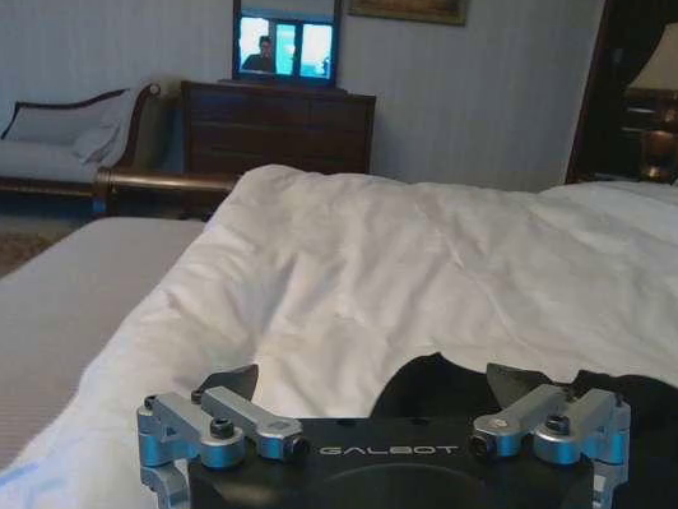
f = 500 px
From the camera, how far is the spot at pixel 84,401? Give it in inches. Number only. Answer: 15.8
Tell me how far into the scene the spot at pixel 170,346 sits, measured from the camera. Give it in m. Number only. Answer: 0.482
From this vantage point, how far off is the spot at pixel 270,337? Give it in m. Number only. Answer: 0.623
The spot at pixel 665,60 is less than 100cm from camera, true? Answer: No
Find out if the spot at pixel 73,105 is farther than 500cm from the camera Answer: No
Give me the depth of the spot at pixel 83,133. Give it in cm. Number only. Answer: 332.5
